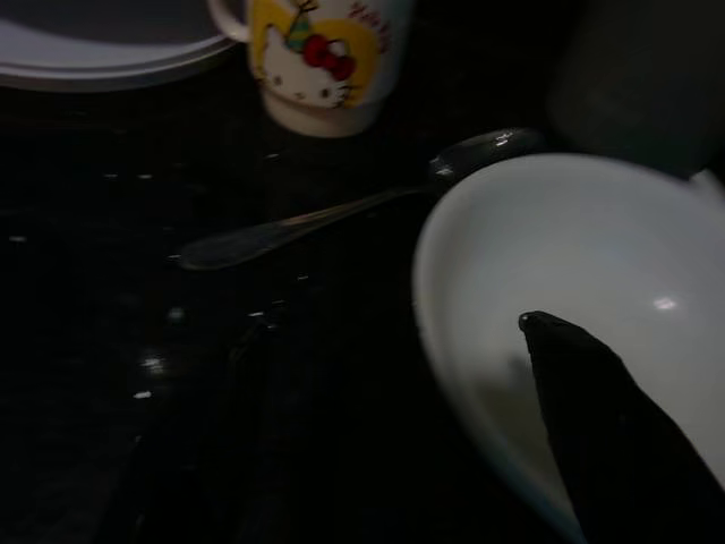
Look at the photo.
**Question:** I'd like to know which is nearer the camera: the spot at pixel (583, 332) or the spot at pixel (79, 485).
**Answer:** The spot at pixel (583, 332)

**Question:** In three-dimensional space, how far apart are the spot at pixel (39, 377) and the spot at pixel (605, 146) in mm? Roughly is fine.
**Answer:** Around 307 mm

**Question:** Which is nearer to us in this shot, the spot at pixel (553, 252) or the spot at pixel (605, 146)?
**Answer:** The spot at pixel (553, 252)

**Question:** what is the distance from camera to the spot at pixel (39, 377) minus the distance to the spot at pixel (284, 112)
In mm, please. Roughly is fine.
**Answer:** Around -100 mm

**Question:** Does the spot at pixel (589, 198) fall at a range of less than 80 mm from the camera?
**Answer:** No

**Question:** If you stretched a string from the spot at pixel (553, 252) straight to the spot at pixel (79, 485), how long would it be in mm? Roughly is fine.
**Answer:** Around 192 mm

